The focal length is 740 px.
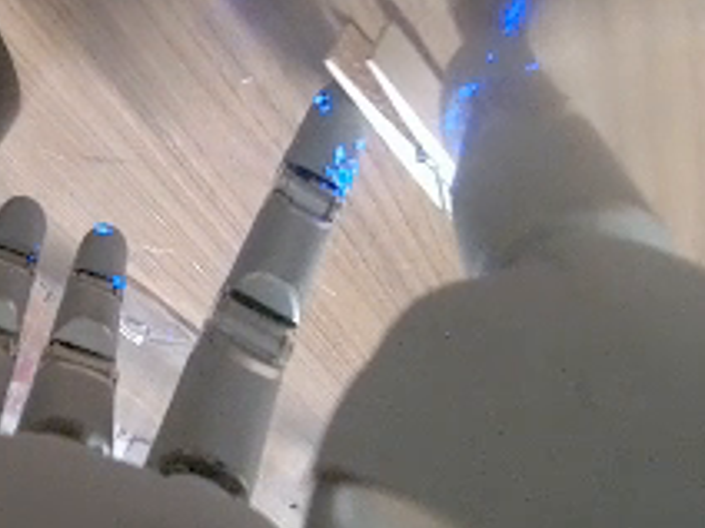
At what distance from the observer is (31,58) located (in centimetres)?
20.9

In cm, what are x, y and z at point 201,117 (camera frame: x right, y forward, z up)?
(-4.3, 20.1, 3.7)

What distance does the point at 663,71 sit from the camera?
0.136 metres

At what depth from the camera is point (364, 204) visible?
0.678 feet

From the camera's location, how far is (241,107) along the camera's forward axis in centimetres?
18.9

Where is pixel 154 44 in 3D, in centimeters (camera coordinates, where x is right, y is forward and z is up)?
(-5.0, 18.0, 5.1)

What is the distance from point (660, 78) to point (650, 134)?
14 millimetres

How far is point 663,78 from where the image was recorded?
0.138 metres

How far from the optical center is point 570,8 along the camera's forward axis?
0.132 metres

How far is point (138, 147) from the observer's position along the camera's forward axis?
23.0 cm

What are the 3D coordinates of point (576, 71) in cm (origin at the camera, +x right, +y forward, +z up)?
(3.7, 14.2, 3.1)

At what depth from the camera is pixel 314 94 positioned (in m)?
0.174

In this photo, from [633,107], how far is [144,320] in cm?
29.3

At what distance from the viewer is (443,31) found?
145mm
